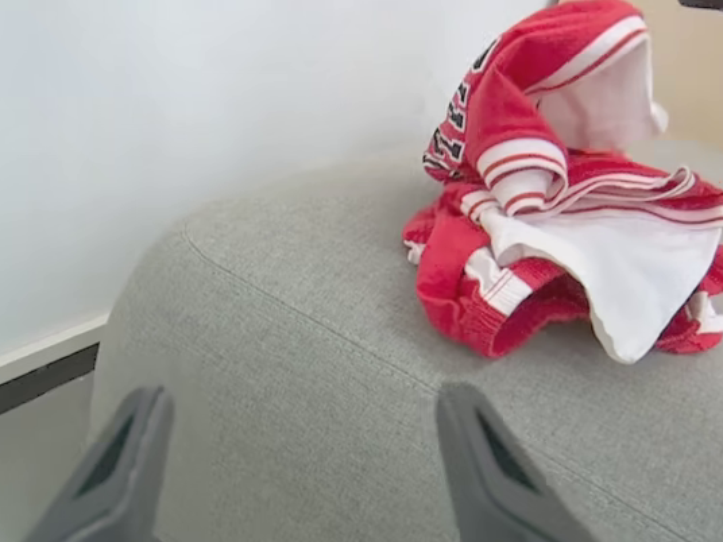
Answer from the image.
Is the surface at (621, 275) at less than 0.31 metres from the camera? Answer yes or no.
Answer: No
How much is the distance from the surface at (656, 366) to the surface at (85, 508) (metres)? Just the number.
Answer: 0.391
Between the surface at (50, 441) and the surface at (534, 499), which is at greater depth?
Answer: surface at (50, 441)
